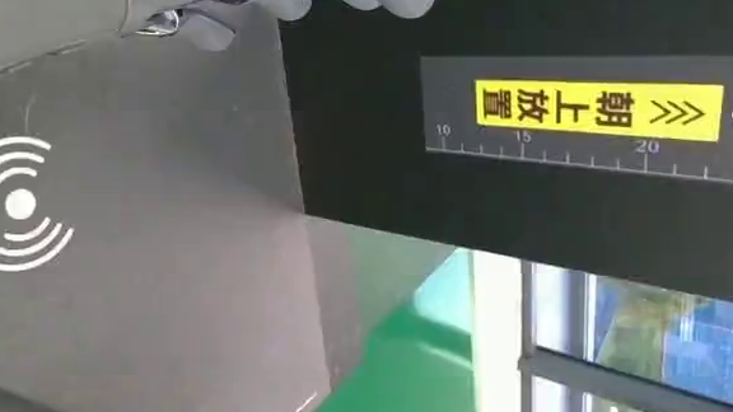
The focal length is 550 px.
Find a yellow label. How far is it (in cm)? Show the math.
Location: (622, 109)
Edges: (596, 134), (599, 83)
Span in the image = √((599 − 596)² + (134 − 83)²) = 51 px
Actual span ≈ 1.9 cm
Distance from the camera = focal length × actual span / span in the image = 550 × 1.9 / 51 = 20.5 cm
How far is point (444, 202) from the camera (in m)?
0.261
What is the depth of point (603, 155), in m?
0.208
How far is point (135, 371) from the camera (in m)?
0.247
